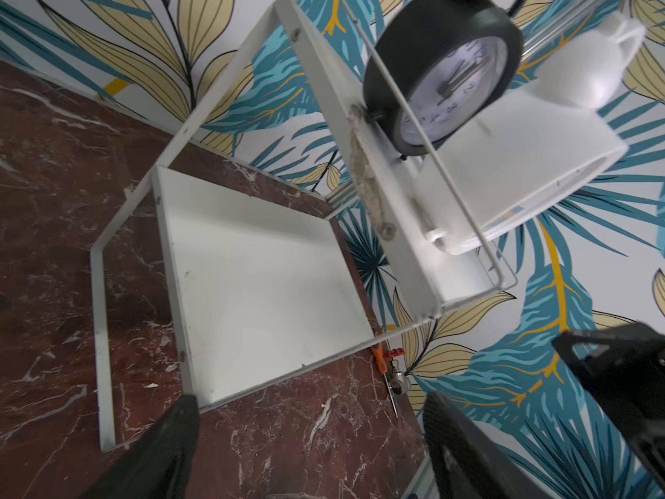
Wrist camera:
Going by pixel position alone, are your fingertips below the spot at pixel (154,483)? no
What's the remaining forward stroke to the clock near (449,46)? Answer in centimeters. 12 centimeters
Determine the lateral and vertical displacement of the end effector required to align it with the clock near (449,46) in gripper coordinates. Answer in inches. right by 3 inches / up by 4 inches
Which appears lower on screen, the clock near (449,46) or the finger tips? the finger tips
